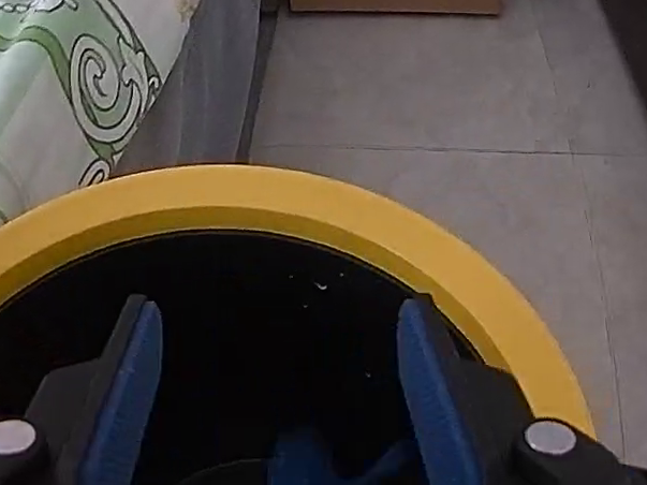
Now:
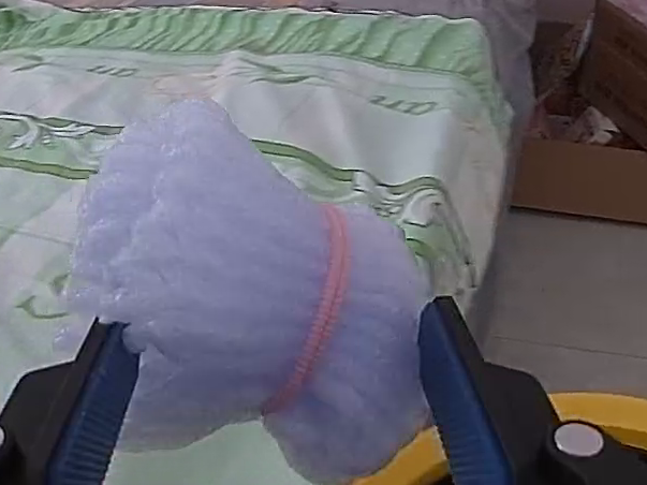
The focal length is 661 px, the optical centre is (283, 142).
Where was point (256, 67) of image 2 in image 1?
out of view
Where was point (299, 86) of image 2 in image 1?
out of view
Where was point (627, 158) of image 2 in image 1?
out of view
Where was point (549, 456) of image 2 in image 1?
on the gripper
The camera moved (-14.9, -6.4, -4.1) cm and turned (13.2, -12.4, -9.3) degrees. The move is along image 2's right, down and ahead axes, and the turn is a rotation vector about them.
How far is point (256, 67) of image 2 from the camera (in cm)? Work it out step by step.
Match in image 1: out of view, so can't triangulate
Depth: about 72.4 cm
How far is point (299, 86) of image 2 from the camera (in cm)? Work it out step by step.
Match in image 1: out of view, so can't triangulate
Depth: about 67.4 cm
